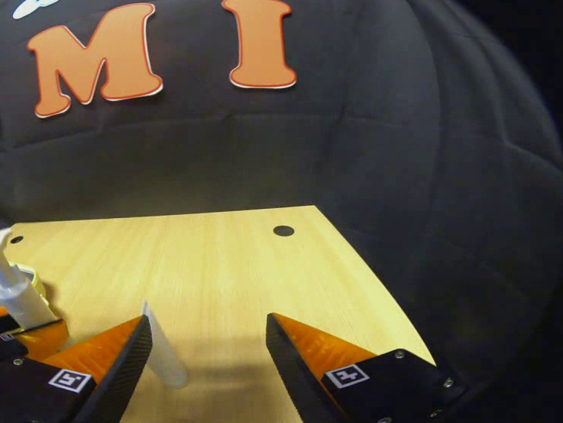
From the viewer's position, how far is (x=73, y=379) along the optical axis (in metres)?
0.044

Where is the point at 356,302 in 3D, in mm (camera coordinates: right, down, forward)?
(141, 172, 390)

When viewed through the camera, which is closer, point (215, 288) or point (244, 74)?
point (215, 288)

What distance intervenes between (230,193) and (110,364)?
0.600 meters

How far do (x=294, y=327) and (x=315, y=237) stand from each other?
0.456 metres

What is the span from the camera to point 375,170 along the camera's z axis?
64.7 centimetres

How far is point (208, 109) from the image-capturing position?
1.643 ft

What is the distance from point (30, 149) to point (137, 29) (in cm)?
47.2

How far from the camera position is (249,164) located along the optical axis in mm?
613

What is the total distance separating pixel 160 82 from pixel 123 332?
54.6 centimetres

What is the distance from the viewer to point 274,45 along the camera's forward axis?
1.486 ft

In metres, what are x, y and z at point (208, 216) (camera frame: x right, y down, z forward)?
(-0.198, 0.017, 0.654)

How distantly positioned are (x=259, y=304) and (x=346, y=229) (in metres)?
0.462

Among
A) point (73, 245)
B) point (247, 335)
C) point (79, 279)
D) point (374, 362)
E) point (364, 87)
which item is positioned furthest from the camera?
point (364, 87)

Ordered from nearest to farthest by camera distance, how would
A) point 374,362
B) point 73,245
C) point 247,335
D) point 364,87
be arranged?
point 374,362 < point 247,335 < point 73,245 < point 364,87

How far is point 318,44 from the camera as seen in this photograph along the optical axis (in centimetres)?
47.9

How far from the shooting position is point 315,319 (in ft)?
1.161

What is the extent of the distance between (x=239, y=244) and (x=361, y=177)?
0.402 metres

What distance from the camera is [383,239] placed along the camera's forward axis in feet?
2.285

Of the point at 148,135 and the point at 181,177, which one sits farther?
the point at 181,177

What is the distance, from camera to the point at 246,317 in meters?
0.349

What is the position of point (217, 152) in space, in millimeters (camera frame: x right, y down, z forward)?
(-151, -164, 570)
